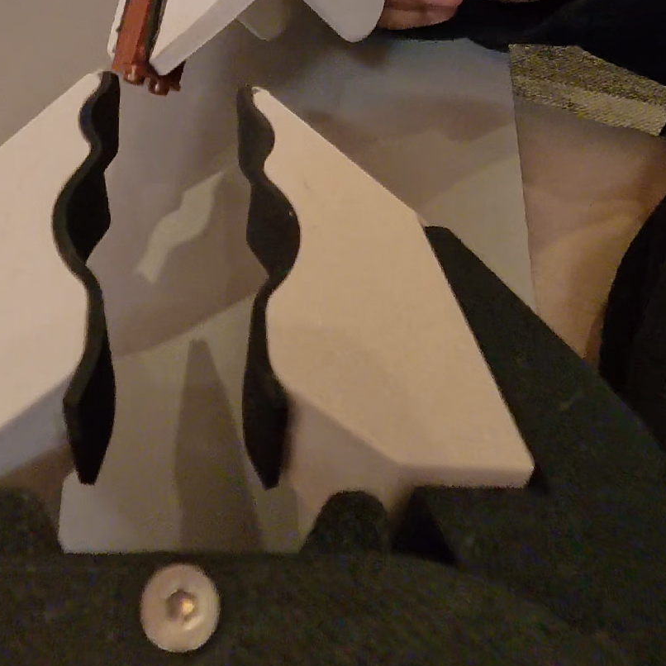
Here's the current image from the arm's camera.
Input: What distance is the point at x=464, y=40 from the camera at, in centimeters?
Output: ~27.1 centimeters.
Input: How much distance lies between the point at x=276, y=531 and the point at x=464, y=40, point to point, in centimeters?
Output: ~20.3 centimeters.
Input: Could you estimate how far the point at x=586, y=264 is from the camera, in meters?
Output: ~0.266 meters.
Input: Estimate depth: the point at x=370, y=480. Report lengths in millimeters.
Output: ~73 millimeters.
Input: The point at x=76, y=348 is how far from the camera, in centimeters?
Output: ~7.4 centimeters.
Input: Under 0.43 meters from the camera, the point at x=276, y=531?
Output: Yes.
